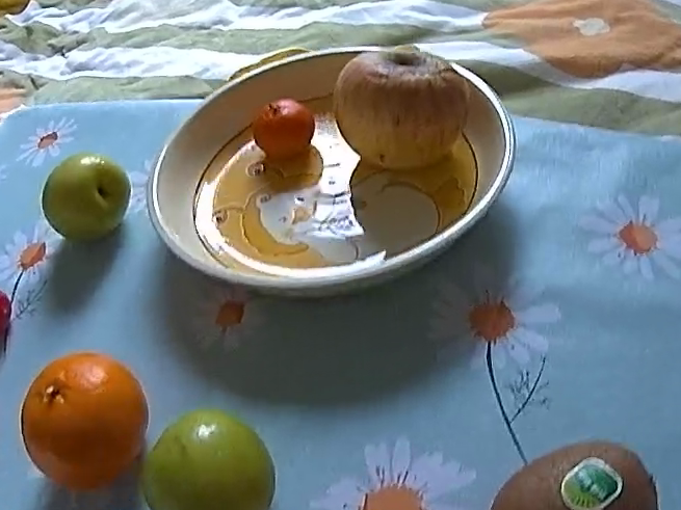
(1) After flipping this image so left swaps with right, is the kiwi on the left or right?
Solution: left
(2) If you cropped inward from the left edge of this photo, which would be cut off first, the kiwi or the green apple at (x=207, y=476)?
Solution: the green apple
(3) If this photo were rotated a quarter turn clockwise, which part would the green apple at (x=207, y=476) end up in, top or bottom?
Solution: top
(4) If I put my fingers on the right side of the yellowish apple at (x=402, y=109), from the camera's view, are they between the yellowish apple at (x=402, y=109) and the small mandarin at (x=285, y=128)?
Solution: no
(5) Would a line sliding down from the top of the photo reach the yellowish apple at (x=402, y=109) before the kiwi?
Solution: yes
(6) Seen from in front of a backlit sign showing this photo, does the small mandarin at (x=285, y=128) appear to the left or right of the yellowish apple at (x=402, y=109)?
Solution: left
